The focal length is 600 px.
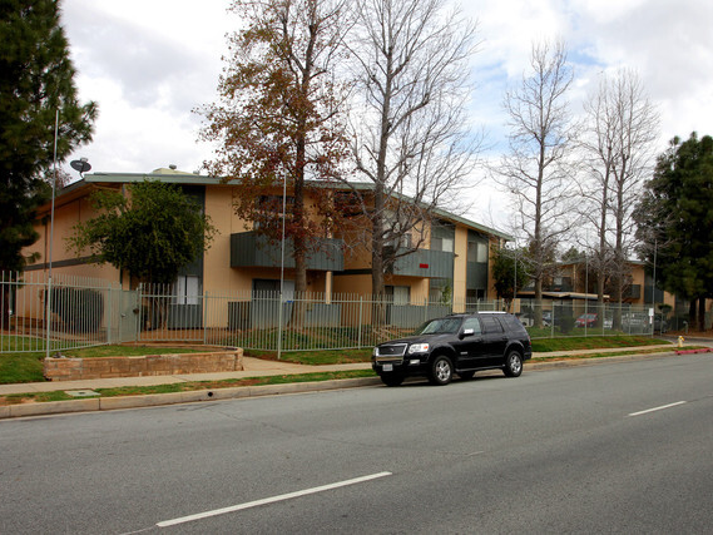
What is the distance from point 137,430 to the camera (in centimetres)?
866

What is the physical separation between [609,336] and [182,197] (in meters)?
21.3

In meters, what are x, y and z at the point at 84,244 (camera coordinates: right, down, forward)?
(-10.39, -0.86, 23.32)

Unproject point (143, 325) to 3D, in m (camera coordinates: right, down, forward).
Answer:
(-7.30, 1.97, 20.88)

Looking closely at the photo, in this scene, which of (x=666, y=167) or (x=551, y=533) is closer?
(x=551, y=533)

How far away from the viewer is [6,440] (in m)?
7.97

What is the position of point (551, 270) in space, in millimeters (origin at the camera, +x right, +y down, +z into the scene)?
(11258, 140, 34597)

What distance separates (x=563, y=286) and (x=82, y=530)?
5981 centimetres

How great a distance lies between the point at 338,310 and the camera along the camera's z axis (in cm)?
2120

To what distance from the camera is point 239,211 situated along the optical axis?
21.2 m

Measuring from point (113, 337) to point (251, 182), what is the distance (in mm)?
7117

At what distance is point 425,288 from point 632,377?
19.4 meters

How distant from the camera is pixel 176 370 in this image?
14251 millimetres

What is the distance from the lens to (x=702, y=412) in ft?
33.5

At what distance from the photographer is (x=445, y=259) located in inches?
1324

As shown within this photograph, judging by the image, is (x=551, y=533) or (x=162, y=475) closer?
(x=551, y=533)

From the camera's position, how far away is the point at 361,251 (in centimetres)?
3031

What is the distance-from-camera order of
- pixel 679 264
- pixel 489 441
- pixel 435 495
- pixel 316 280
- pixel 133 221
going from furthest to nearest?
pixel 679 264 > pixel 316 280 > pixel 133 221 > pixel 489 441 > pixel 435 495

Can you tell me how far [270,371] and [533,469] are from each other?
954 centimetres

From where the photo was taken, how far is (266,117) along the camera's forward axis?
2022cm

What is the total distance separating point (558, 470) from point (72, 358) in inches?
408

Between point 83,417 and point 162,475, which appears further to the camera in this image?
point 83,417

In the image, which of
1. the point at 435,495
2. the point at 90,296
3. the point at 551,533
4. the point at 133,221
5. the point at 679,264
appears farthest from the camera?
the point at 679,264
